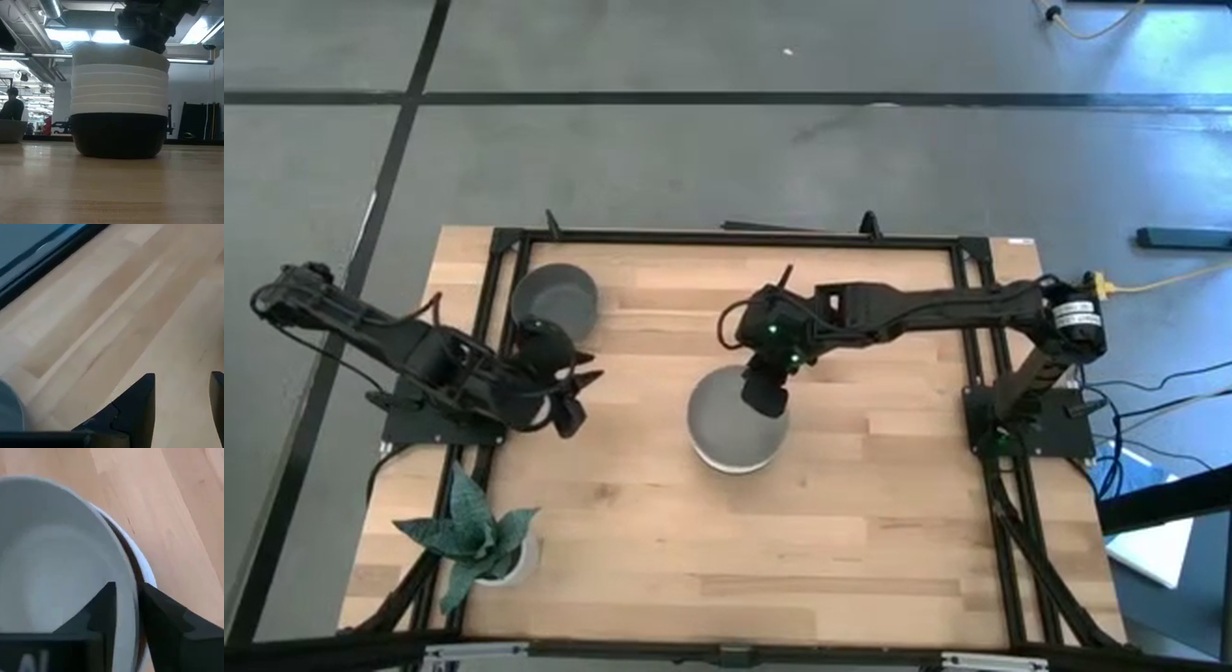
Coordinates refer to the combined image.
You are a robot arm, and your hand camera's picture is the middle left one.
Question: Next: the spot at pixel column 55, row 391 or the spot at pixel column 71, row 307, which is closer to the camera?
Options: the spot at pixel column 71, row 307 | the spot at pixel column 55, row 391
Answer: the spot at pixel column 55, row 391

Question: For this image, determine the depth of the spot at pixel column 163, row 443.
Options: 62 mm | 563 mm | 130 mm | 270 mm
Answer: 270 mm

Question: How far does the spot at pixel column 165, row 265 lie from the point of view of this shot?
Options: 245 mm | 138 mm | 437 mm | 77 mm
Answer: 437 mm

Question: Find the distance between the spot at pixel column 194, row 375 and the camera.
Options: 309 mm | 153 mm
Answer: 309 mm

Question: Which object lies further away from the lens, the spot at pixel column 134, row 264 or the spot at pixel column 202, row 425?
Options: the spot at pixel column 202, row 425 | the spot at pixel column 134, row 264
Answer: the spot at pixel column 134, row 264

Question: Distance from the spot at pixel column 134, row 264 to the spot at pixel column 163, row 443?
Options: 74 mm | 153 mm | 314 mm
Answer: 314 mm

